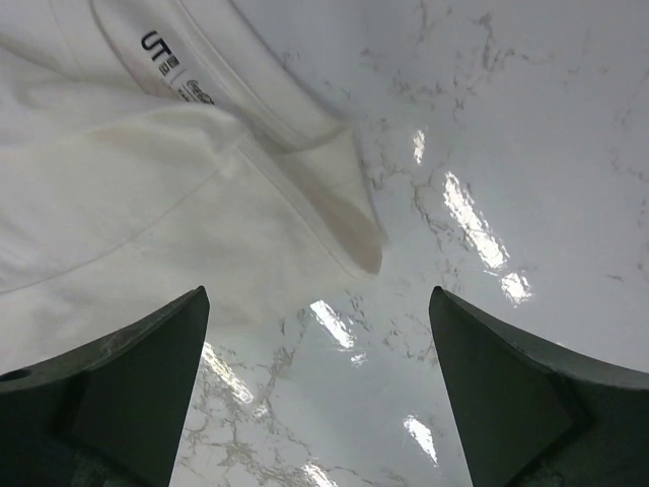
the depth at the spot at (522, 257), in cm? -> 21.2
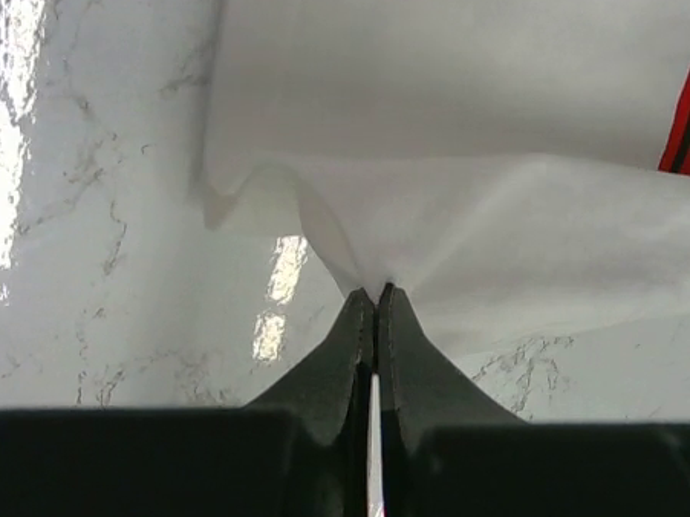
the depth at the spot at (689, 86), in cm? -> 27.7
